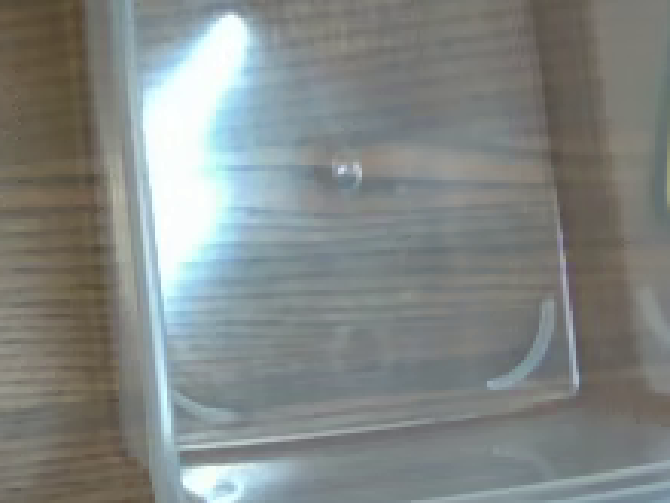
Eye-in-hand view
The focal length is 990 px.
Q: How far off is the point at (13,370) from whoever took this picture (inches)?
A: About 11.1 inches from the camera.
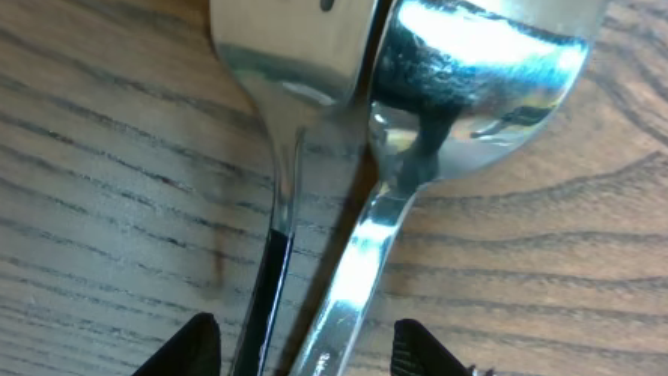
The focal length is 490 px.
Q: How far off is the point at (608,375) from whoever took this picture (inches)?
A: About 4.9 inches from the camera.
